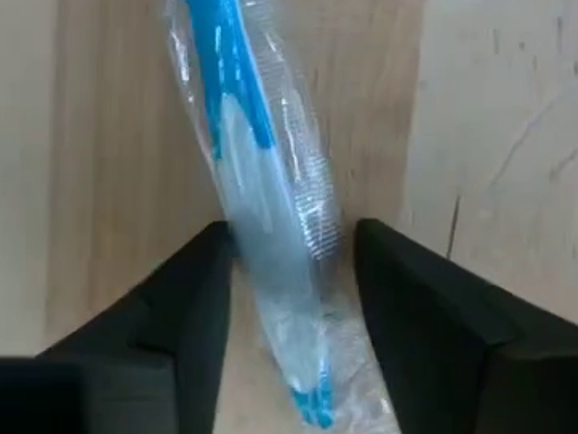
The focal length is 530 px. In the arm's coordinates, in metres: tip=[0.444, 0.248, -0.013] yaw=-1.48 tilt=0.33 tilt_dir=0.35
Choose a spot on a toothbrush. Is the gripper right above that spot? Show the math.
Toothbrush: at (253, 184)
Where the gripper would land: (303, 247)
Error right in the picture ≈ -0.009 m
Error up in the picture ≈ 0.015 m
Picture right, in the arm's axes = (cos(yaw), sin(yaw)) = (cos(-1.48), sin(-1.48)) = (0.091, -0.996)
Picture up, in the arm's axes = (-sin(yaw), cos(yaw)) = (0.996, 0.091)
Move = error right · picture right + error up · picture up = -0.009 · (0.091, -0.996) + 0.015 · (0.996, 0.091) = (0.014, 0.010) m
Goal = tip + move = (0.444, 0.248) + (0.014, 0.010) = (0.458, 0.258) m
Distance to move = √(0.014² + 0.010²) = 0.017 m
Lined up (within 0.02 m)? 0.017 < 0.02, so yes
